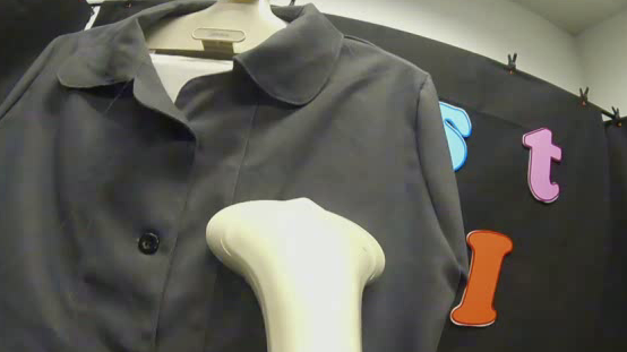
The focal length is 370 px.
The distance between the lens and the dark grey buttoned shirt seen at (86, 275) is 22.1 centimeters.
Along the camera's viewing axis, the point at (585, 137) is 122.7 centimeters out.
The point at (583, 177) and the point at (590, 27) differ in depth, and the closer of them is the point at (583, 177).
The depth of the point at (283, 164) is 27.5 centimeters.
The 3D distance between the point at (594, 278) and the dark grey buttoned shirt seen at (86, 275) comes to 146.8 centimeters.
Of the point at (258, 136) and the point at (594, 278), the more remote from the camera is the point at (594, 278).
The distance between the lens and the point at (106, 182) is 24.8 centimeters.
